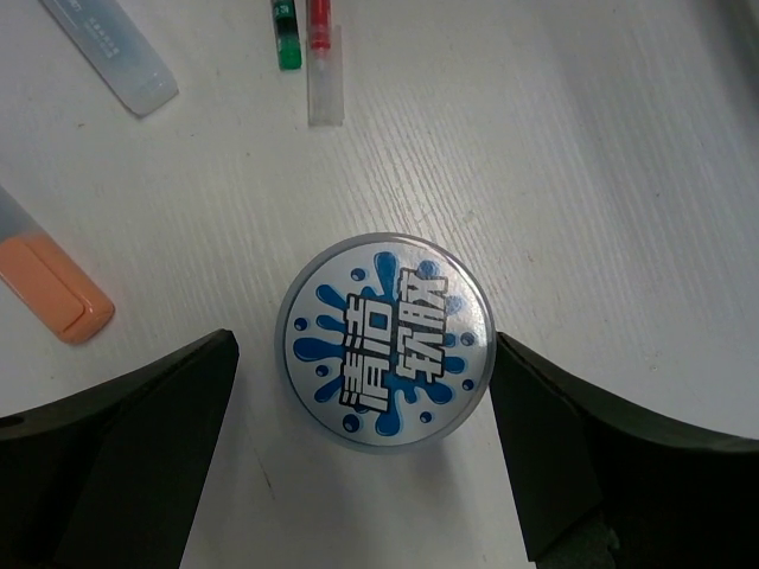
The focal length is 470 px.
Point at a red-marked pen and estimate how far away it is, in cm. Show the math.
Location: (320, 59)
Edges: (306, 63), (341, 62)
Size in pixels = √((341 - 306)² + (63 - 62)²) = 35 px
Physical size ≈ 1.5 cm
Depth = focal length × physical size / size in pixels = 470 × 1.5 / 35 = 20.1 cm
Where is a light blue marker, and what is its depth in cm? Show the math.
Location: (107, 48)
Edges: (90, 62), (135, 26)
Size in pixels = √((135 - 90)² + (62 - 26)²) = 58 px
Physical size ≈ 2.4 cm
Depth = focal length × physical size / size in pixels = 470 × 2.4 / 58 = 19.4 cm
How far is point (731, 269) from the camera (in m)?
0.212
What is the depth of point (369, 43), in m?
0.205
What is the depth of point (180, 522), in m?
0.111
